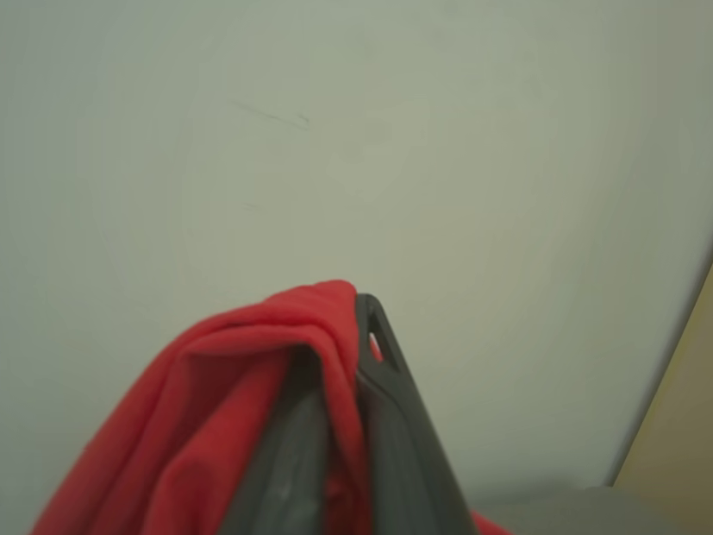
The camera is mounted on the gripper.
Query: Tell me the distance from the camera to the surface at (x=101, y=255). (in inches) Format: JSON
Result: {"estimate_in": 16.2}
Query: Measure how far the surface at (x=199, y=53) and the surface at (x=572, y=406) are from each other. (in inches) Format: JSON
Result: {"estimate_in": 29.2}
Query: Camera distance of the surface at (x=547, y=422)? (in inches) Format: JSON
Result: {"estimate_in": 27.1}
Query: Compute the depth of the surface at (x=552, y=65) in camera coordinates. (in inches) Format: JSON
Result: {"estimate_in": 19.2}
